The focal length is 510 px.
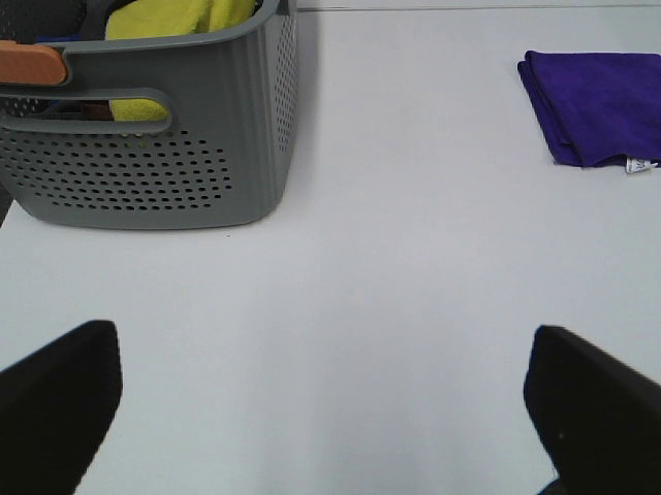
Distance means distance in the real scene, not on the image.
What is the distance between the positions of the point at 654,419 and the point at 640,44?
66.0 centimetres

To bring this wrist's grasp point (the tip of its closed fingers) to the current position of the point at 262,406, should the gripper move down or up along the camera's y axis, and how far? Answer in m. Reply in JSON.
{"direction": "down", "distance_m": 0.094}

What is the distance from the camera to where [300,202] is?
0.467 meters

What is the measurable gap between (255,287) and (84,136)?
0.547ft

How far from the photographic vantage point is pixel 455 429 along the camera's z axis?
0.341m

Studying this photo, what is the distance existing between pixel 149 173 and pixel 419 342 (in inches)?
9.41

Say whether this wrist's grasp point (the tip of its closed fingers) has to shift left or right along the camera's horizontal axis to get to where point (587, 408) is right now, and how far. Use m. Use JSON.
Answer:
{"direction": "right", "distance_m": 0.049}

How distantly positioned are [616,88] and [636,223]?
176 millimetres

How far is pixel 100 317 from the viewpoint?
1.306ft

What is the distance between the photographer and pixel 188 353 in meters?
0.378

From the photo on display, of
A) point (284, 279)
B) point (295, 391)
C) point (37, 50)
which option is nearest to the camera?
point (37, 50)

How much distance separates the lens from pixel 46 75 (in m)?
0.302

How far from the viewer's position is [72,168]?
0.385 m

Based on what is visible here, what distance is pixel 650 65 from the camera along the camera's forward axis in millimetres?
566

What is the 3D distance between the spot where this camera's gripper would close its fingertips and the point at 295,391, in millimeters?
254

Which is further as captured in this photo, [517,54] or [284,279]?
[517,54]

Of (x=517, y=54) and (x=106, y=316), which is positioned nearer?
(x=106, y=316)

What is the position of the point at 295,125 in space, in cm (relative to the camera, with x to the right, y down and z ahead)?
(-3.4, -10.3, 52.5)

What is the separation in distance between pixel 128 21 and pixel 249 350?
0.988 ft

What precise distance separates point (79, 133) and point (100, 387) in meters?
0.285

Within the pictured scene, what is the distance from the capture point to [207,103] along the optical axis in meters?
0.331

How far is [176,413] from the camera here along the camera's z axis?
351mm

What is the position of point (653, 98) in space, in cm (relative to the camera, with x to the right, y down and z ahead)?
(33.5, -13.1, 53.2)

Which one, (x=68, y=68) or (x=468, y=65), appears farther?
(x=468, y=65)

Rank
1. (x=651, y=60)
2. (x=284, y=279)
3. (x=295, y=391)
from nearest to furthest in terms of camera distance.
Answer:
(x=295, y=391)
(x=284, y=279)
(x=651, y=60)

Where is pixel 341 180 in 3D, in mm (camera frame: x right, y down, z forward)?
(12, -42, 482)

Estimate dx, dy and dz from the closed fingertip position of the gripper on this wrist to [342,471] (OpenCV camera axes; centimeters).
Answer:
(0.9, 12.5, 20.5)
